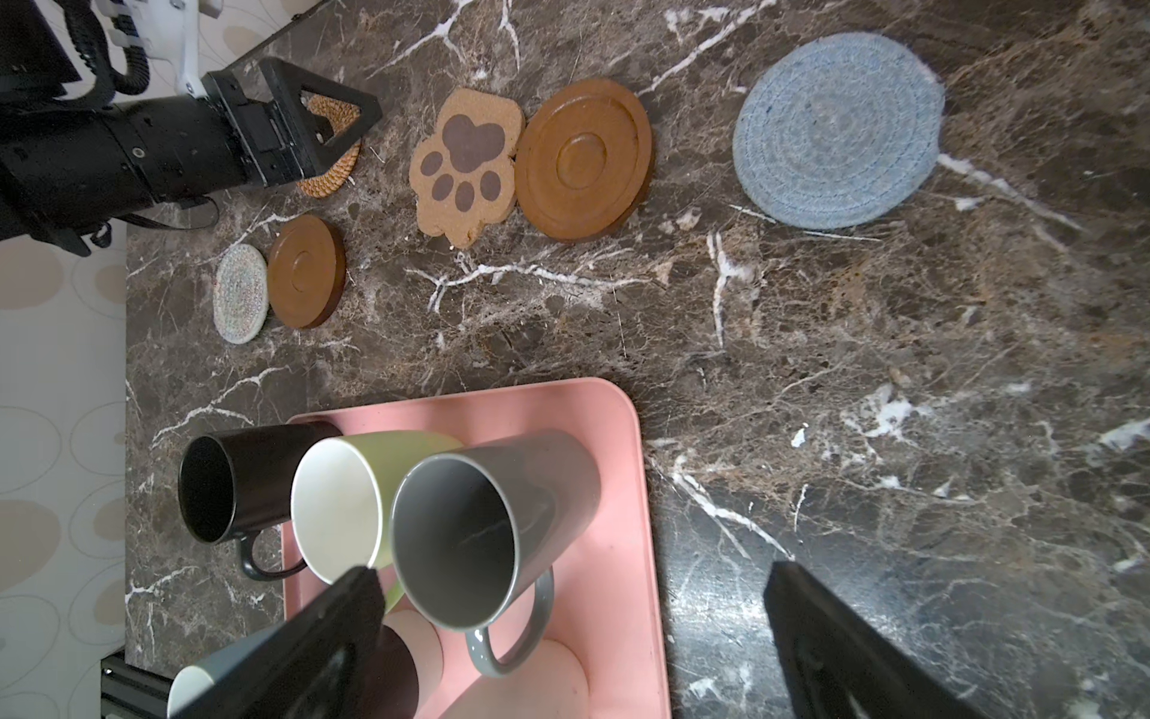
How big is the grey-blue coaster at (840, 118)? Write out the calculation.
Actual size ≈ 10.8 cm
Edges: (827, 228), (847, 33)
Size in pixels = sqrt((847 - 827)^2 + (228 - 33)^2) = 196 px
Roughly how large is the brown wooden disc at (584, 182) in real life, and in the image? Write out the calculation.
Actual size ≈ 11.1 cm
Edges: (584, 80), (584, 239)
Size in pixels = 239 - 80 = 159 px
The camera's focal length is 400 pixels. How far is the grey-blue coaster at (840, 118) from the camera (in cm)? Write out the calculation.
Distance from the camera = focal length * actual size / size in pixels = 400 * 10.8 / 196 = 22.0 cm
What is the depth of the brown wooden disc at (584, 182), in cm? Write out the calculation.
Distance from the camera = focal length * actual size / size in pixels = 400 * 11.1 / 159 = 27.9 cm
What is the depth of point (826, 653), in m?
0.073
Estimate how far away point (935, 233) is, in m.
0.220
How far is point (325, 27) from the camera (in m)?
0.433
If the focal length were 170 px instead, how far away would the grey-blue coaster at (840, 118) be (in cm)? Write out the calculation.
Distance from the camera = focal length * actual size / size in pixels = 170 * 10.8 / 196 = 9.4 cm
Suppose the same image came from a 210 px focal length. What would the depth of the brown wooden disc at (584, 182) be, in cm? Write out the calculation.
Distance from the camera = focal length * actual size / size in pixels = 210 * 11.1 / 159 = 14.7 cm
